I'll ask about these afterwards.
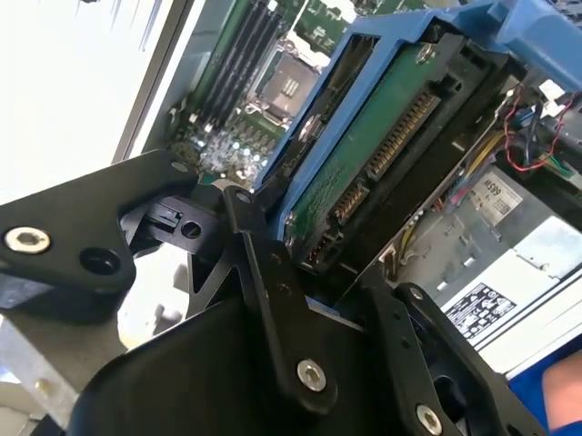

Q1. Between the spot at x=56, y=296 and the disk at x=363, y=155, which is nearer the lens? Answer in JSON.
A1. {"estimate": "spot at x=56, y=296"}

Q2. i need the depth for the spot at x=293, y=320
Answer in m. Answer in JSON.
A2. {"estimate_m": 0.076}

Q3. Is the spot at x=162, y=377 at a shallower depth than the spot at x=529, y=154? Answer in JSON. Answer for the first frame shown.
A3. {"estimate": true}

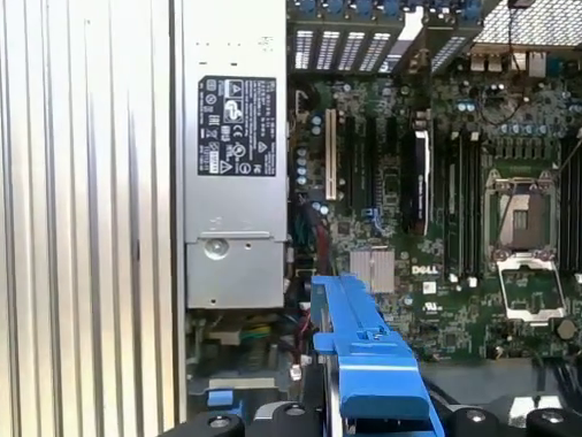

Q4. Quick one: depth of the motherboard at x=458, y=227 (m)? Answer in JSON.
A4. {"estimate_m": 0.453}

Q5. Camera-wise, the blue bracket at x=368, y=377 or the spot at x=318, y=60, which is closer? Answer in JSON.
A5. {"estimate": "blue bracket at x=368, y=377"}

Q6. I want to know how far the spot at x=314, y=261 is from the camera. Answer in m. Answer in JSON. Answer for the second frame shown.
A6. {"estimate_m": 0.450}

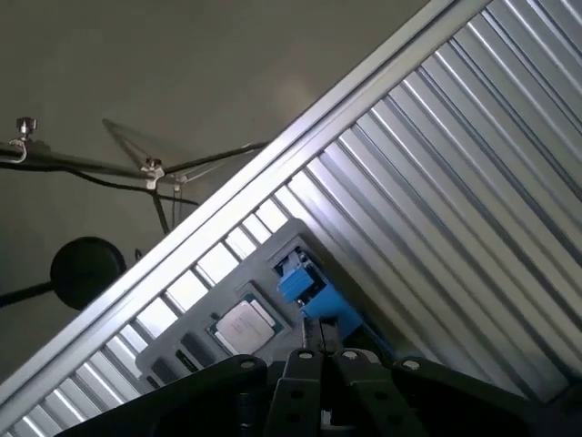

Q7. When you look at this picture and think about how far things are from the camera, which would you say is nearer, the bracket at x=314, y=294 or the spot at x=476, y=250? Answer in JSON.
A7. {"estimate": "bracket at x=314, y=294"}

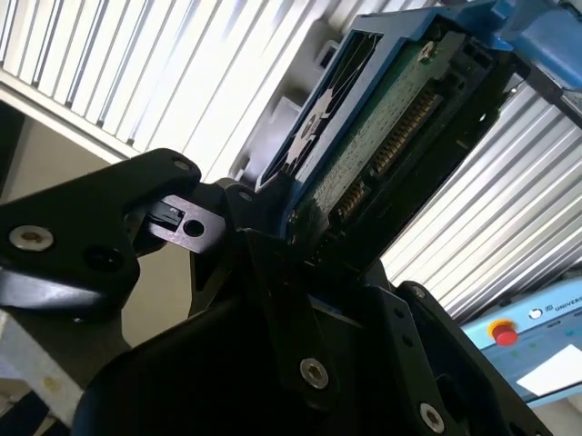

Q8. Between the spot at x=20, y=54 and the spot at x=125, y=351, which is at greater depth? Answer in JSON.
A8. {"estimate": "spot at x=20, y=54"}

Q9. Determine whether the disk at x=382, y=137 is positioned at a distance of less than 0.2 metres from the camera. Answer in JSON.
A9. {"estimate": true}

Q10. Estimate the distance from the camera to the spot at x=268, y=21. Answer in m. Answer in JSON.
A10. {"estimate_m": 0.369}

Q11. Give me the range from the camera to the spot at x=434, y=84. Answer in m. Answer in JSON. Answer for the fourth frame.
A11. {"estimate_m": 0.095}

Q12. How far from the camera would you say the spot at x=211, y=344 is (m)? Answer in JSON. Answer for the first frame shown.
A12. {"estimate_m": 0.070}

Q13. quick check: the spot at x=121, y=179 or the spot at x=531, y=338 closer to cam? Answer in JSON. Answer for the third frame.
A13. {"estimate": "spot at x=531, y=338"}

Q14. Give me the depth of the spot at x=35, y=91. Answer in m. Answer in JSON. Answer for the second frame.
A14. {"estimate_m": 0.485}

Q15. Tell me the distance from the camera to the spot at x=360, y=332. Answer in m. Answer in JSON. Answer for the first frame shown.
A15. {"estimate_m": 0.094}

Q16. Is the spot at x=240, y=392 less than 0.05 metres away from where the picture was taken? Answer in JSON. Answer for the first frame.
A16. {"estimate": false}

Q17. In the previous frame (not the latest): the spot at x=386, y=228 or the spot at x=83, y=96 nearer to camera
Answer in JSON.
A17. {"estimate": "spot at x=386, y=228"}

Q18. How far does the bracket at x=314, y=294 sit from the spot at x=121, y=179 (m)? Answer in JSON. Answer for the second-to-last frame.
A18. {"estimate_m": 1.145}

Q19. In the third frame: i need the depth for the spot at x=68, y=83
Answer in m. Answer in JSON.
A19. {"estimate_m": 1.144}

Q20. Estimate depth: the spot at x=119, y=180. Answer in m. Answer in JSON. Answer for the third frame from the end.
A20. {"estimate_m": 0.487}

